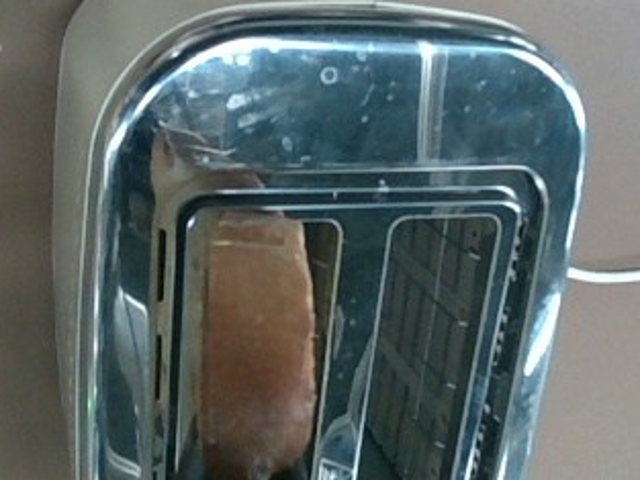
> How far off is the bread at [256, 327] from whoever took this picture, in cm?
14.1 cm
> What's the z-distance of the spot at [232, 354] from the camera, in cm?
13.9 cm
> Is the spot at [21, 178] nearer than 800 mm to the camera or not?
yes
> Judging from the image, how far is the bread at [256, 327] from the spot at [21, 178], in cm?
26.3 cm
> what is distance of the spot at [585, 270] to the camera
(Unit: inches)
20.2 in
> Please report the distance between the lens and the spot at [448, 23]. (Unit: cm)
21.7 cm
